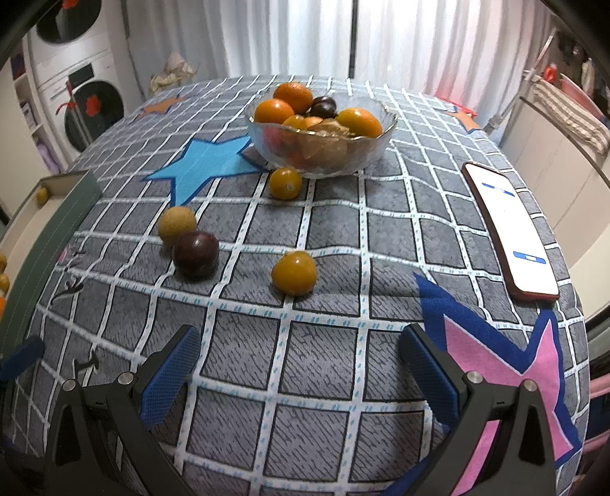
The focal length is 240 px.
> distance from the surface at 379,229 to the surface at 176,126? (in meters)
roughly 0.309m
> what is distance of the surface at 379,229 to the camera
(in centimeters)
It's 15.1cm away.
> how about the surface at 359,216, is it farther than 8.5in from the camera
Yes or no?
no
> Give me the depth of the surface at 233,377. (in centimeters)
9.6cm.
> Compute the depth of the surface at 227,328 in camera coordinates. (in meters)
I'd estimate 0.111m.
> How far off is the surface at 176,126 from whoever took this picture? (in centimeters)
I'd estimate 27.2cm.
